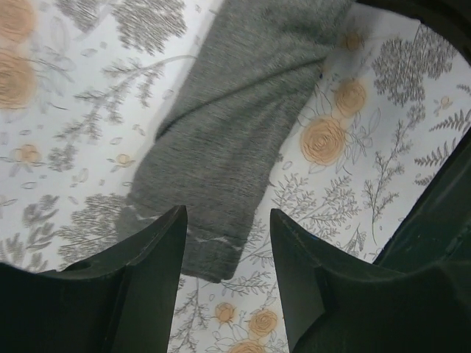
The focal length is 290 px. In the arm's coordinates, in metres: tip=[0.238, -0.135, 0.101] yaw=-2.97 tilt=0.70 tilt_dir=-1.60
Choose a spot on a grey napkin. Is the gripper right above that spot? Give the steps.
Grey napkin: at (251, 81)
Going straight down, the gripper lands at: (214, 188)
Offset right in the image ≈ 0.024 m
Offset up in the image ≈ 0.074 m
Image right, in the arm's axes = (cos(yaw), sin(yaw)) = (cos(-2.97), sin(-2.97)) = (-0.985, -0.171)
Image up, in the arm's axes = (-sin(yaw), cos(yaw)) = (0.171, -0.985)
Move = offset right * image right + offset up * image up = 0.024 * (-0.985, -0.171) + 0.074 * (0.171, -0.985) = (-0.011, -0.077) m
Goal = tip + move = (0.238, -0.135) + (-0.011, -0.077) = (0.227, -0.212) m
Distance to move = sqrt((-0.011)^2 + (-0.077)^2) = 0.078 m
Lined up (within 0.02 m)? 0.078 >= 0.02, so no
